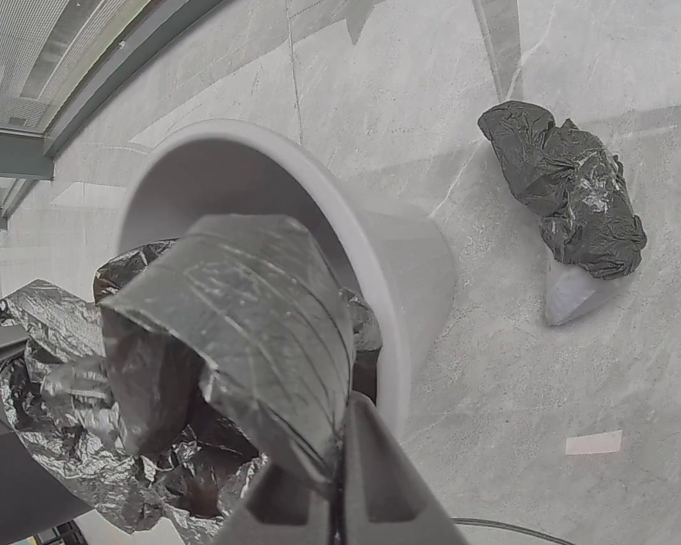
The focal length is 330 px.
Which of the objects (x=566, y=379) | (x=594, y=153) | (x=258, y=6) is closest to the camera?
(x=594, y=153)

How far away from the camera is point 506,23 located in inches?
10.30

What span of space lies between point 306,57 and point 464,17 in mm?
210

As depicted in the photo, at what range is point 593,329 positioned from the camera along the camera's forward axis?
274 mm

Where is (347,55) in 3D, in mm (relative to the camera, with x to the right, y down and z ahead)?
(10, -265, 353)

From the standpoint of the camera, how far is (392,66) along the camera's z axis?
32.9 centimetres

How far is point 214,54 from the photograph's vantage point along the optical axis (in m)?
0.465

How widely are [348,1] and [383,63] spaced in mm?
113

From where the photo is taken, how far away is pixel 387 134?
1.136 ft

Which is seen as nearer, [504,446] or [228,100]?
[504,446]

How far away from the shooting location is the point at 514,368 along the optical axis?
1.040 ft

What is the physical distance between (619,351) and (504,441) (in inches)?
6.00

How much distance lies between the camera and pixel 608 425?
27.3 centimetres

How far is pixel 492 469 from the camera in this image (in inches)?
13.32

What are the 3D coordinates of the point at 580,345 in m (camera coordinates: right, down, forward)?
(0.233, 0.077, 0.282)

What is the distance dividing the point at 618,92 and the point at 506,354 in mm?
280

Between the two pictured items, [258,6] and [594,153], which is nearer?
[594,153]

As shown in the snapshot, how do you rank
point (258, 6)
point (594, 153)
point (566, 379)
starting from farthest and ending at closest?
point (258, 6), point (566, 379), point (594, 153)

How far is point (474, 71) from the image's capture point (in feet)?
0.949

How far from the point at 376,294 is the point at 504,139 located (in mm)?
204

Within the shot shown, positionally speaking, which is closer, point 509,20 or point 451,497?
point 509,20

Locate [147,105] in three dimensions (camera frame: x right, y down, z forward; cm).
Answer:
(-41.4, -34.2, 57.9)

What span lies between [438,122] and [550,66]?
5.10 inches
